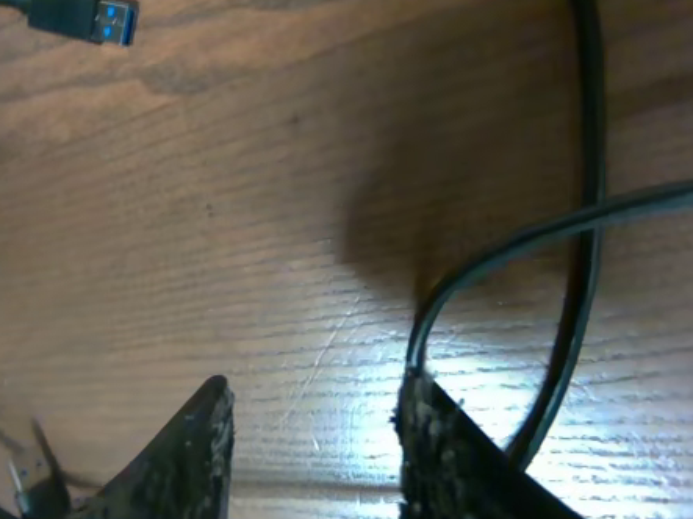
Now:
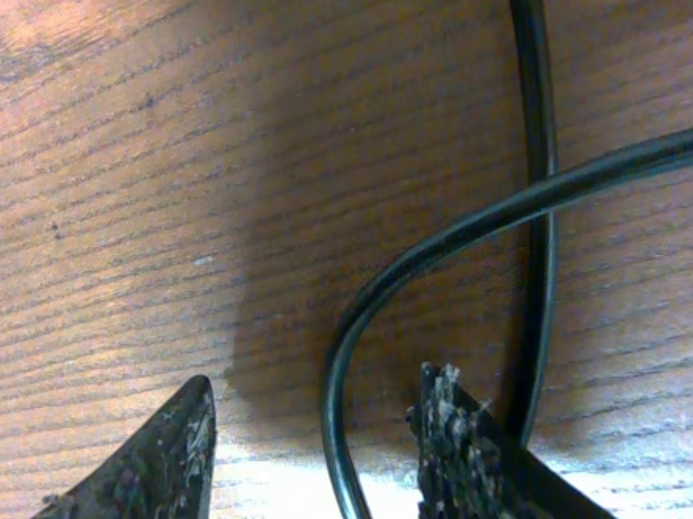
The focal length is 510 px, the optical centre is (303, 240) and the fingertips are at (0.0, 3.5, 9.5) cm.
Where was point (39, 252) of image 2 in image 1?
[195, 225]
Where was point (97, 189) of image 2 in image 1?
[246, 182]
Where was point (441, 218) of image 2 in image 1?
[512, 224]
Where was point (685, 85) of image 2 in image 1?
out of view
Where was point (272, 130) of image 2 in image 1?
[389, 149]
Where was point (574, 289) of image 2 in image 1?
[612, 287]
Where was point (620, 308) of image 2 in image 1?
[645, 304]
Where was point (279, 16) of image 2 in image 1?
[401, 65]
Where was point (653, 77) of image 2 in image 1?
[684, 134]
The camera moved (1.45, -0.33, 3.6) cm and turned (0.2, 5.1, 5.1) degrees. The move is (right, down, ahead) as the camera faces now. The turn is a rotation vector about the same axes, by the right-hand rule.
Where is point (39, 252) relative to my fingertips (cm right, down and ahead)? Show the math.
In image 1: (195, 225)
Lens distortion: small
Corrected for the turn = (195, 225) rotated by (-0.2, -5.1, -5.1) degrees = (146, 238)
Parallax in x = 146 - 39 = 107 px
Pixels from centre = 146 - 303 = -157 px
Depth = (focal length · move right - pixels from centre · move ahead) / parallax = (510 · 1.45 - (-157) · 3.6) / 107 = (739.5 - (-565.2)) / 107 = 1304.7 / 107 = 12.2 cm
Right of the camera = (x - centre x) · depth / focal length = (39 - 303) · 12.2 / 510 = -6.3 cm
Down from the camera = (y - centre y) · depth / focal length = (252 - 240) · 12.2 / 510 = 0.3 cm
Offset = (right, down, depth) - fingertips = (-6.3, 0.3, 12.2) - (0.0, 3.5, 9.5) = (-6.3, -3.2, 2.7) cm
Between the fingers? no
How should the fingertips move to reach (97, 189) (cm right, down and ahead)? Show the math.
In image 1: (246, 182)
Lens distortion: small
Corrected for the turn = (246, 182) rotated by (-0.2, -5.1, -5.1) degrees = (195, 190)
Parallax in x = 195 - 97 = 98 px
Pixels from centre = 195 - 303 = -108 px
Depth = (focal length · move right - pixels from centre · move ahead) / parallax = (510 · 1.45 - (-108) · 3.6) / 98 = (739.5 - (-388.8)) / 98 = 1128.3 / 98 = 11.5 cm
Right of the camera = (x - centre x) · depth / focal length = (97 - 303) · 11.5 / 510 = -4.6 cm
Down from the camera = (y - centre y) · depth / focal length = (189 - 240) · 11.5 / 510 = -1.1 cm
Offset = (right, down, depth) - fingertips = (-4.6, -1.1, 11.5) - (0.0, 3.5, 9.5) = (-4.6, -4.6, 2.0) cm
Between the fingers? no
